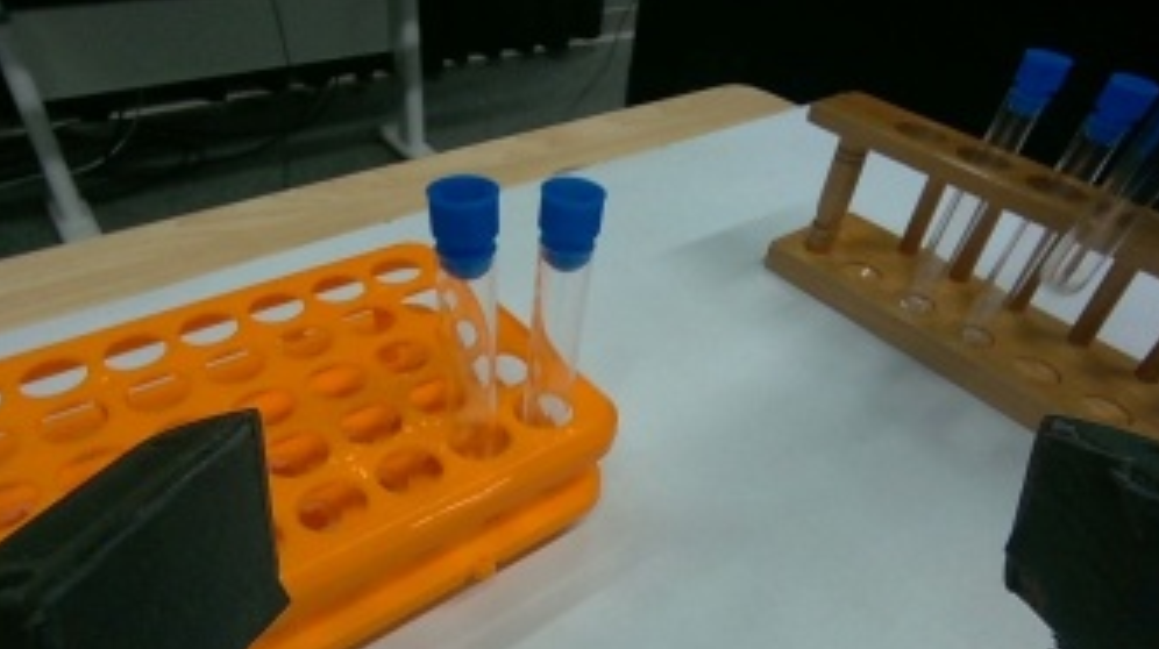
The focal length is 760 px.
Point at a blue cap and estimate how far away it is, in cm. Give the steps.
Pixel: (462, 193)
Edge pixels: (462, 176), (462, 277)
Apparent size = 277 − 176 = 101 px
Real size ≈ 2.2 cm
Depth = focal length × real size ÷ apparent size = 760 × 2.2 ÷ 101 = 16.6 cm
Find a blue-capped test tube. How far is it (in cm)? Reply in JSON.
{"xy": [570, 197], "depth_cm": 18.4}
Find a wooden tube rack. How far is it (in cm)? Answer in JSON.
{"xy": [1049, 371], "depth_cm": 32.1}
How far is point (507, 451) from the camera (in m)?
0.214
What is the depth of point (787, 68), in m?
1.208
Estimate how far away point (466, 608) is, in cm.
23.0
